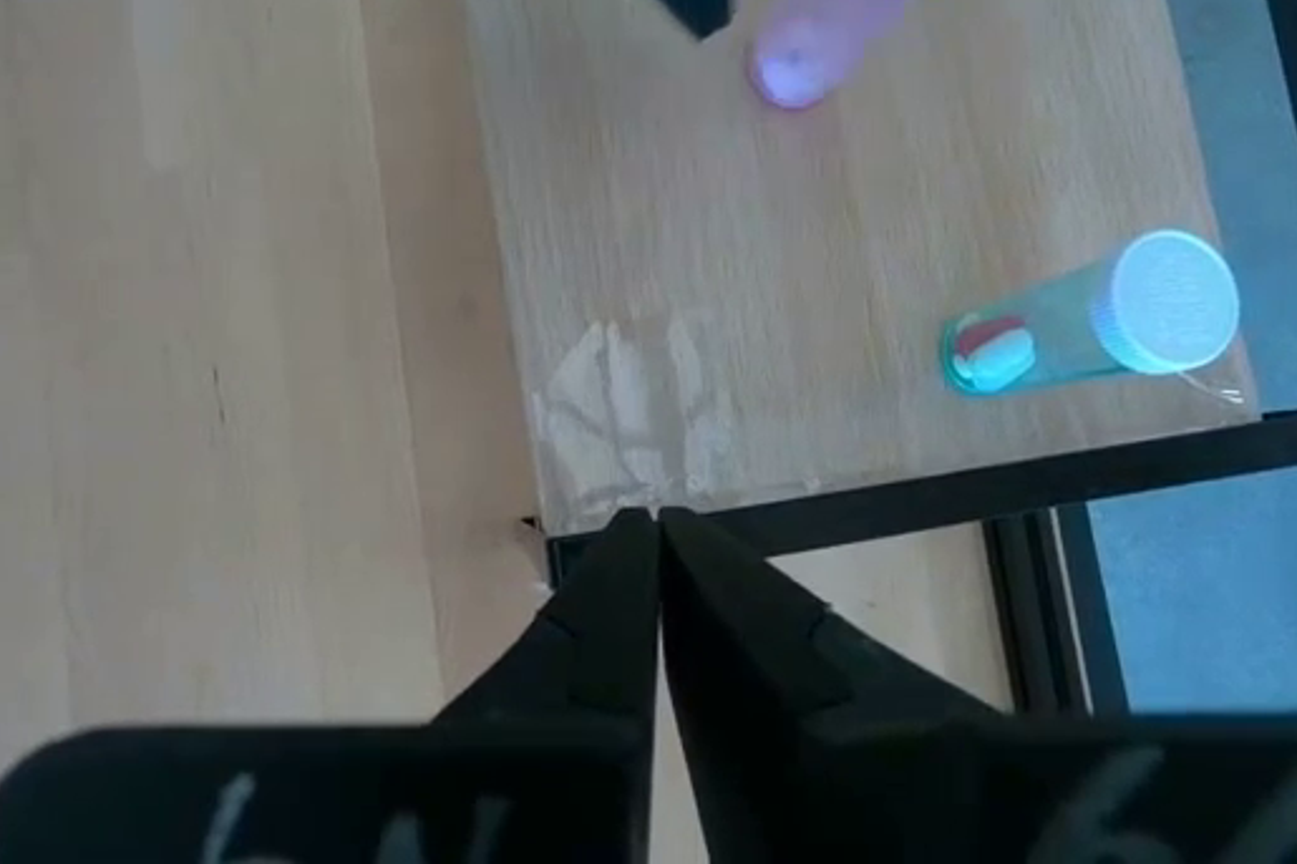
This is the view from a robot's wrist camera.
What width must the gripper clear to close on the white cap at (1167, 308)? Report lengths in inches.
1.0 inches
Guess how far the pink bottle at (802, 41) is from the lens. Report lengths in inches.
7.5 inches
